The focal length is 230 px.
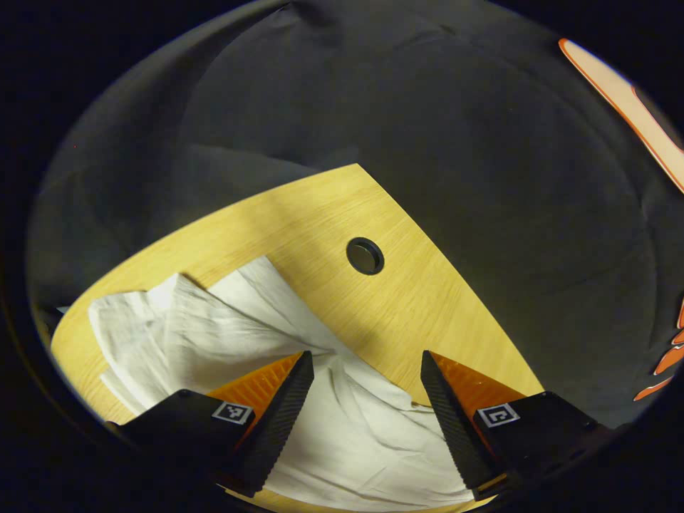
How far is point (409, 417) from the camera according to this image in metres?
0.191

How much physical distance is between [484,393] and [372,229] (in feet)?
0.947

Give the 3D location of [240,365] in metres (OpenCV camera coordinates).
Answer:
(-0.092, 0.106, 0.164)

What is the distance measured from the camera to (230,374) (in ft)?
0.512

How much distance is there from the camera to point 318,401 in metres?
0.170

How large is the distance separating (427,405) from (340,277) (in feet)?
0.711

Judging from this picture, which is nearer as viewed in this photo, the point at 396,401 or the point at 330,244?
the point at 396,401

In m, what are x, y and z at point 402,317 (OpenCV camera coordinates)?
(0.076, 0.089, 0.276)

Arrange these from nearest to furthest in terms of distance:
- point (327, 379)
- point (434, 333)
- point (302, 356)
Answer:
point (302, 356)
point (327, 379)
point (434, 333)

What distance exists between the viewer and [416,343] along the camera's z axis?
26.2 centimetres

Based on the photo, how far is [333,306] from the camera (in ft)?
0.813

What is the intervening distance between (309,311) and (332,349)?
0.167 feet

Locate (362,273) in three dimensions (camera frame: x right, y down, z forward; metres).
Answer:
(0.026, 0.025, 0.288)

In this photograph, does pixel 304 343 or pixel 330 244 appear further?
pixel 330 244

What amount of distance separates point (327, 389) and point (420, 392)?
12.6 centimetres

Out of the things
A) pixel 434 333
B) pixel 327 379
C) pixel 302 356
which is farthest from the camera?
pixel 434 333

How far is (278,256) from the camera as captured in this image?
250 millimetres

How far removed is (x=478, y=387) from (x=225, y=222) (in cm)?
28.4

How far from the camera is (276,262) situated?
245 mm

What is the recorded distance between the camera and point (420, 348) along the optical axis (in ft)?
0.851

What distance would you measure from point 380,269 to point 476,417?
253mm

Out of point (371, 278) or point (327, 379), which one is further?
point (371, 278)

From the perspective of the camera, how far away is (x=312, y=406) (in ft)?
0.542
